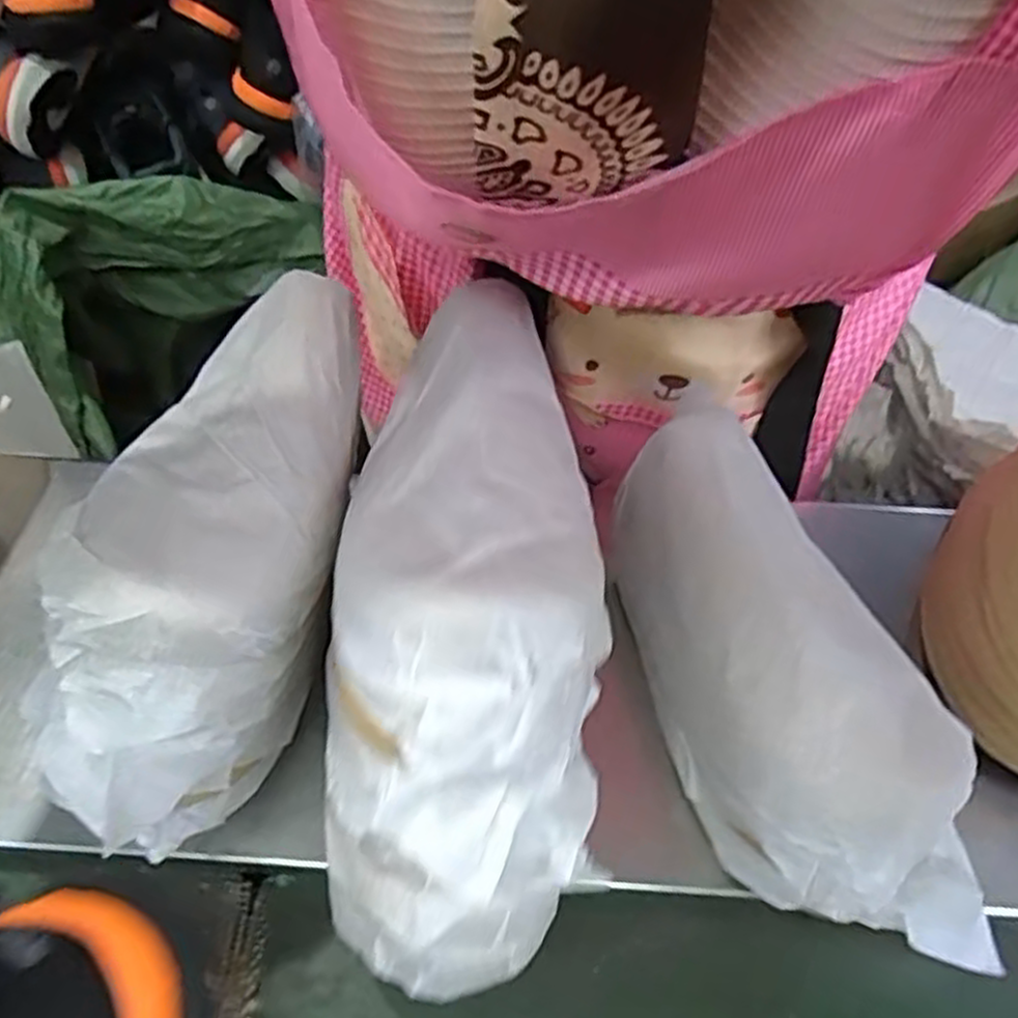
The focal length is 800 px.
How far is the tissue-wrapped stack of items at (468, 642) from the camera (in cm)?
29.6
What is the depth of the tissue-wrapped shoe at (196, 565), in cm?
33.3
